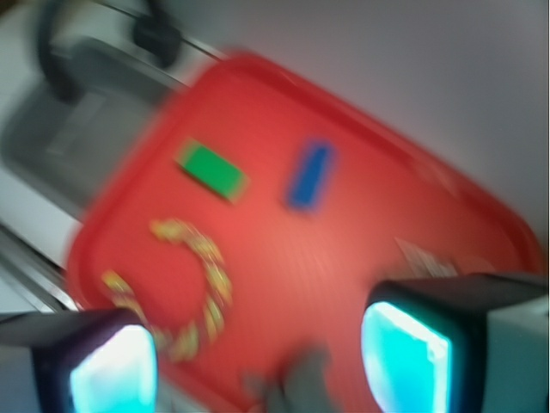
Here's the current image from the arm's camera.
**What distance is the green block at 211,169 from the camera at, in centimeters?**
26.4 centimeters

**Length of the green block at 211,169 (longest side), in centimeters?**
6.3 centimeters

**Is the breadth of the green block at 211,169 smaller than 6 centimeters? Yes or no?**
yes

